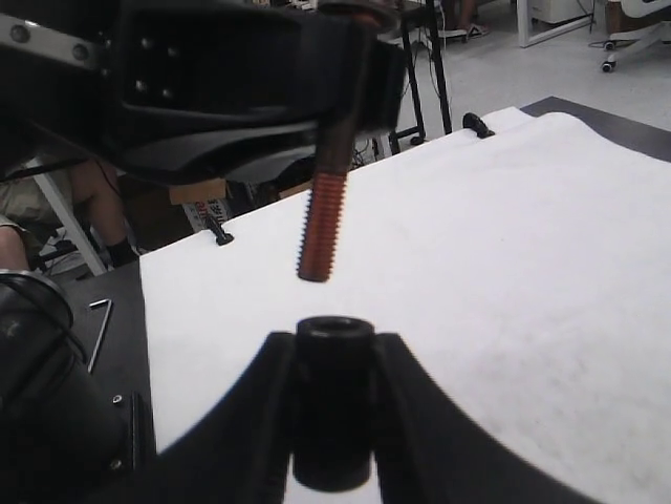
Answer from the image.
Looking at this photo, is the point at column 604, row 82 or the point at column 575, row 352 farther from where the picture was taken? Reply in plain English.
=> Looks like the point at column 604, row 82.
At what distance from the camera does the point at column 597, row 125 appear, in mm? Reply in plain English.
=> That's 696 mm.
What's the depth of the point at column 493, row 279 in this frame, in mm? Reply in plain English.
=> The point at column 493, row 279 sits about 490 mm away.
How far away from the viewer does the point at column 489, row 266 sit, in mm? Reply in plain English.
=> Around 508 mm.
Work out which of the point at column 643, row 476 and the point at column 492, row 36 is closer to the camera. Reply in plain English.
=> Closer: the point at column 643, row 476
